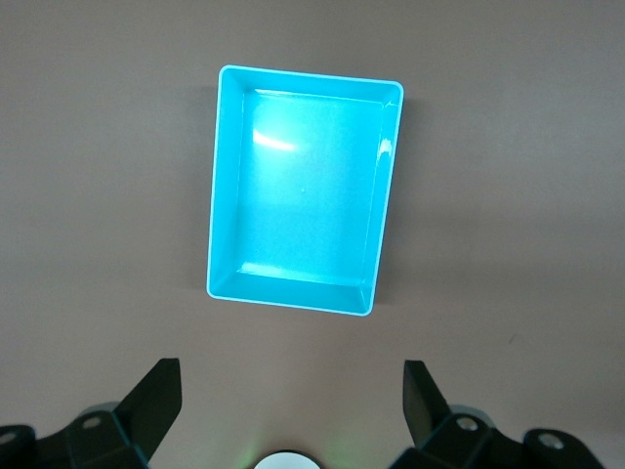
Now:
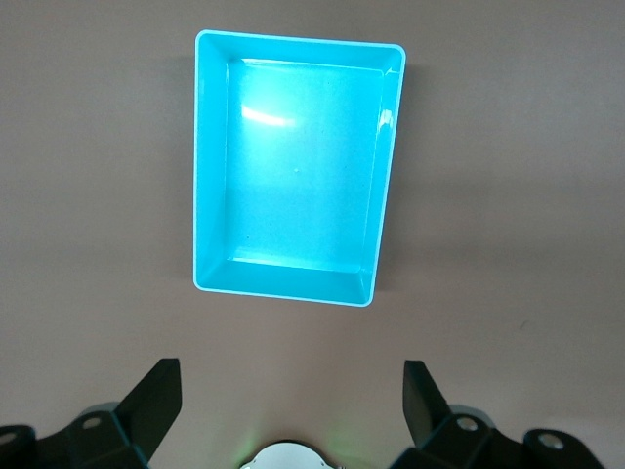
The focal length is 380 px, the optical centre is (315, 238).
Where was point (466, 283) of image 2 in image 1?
[458, 298]
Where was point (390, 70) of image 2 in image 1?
[389, 103]
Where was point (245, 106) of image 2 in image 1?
[257, 132]
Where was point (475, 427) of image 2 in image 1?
on the gripper
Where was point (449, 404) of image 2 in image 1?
on the gripper
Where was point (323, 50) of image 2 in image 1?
[331, 85]
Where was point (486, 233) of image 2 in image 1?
[477, 251]
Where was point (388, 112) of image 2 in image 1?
[387, 141]
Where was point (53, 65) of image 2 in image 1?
[86, 92]
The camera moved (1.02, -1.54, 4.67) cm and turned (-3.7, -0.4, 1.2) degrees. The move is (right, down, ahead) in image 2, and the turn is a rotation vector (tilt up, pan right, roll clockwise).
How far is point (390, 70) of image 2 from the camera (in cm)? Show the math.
In image 1: (389, 103)
Lens distortion: small
Corrected for the turn = (389, 103) rotated by (3.7, 0.4, -1.2) degrees = (391, 73)
Disparity in y = 73 - 70 = 3 px, too small to triangulate
Depth ≈ 48.7 cm
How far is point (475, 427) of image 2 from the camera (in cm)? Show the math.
In image 1: it moves with the camera, so can't triangulate
Depth ≈ 10.2 cm
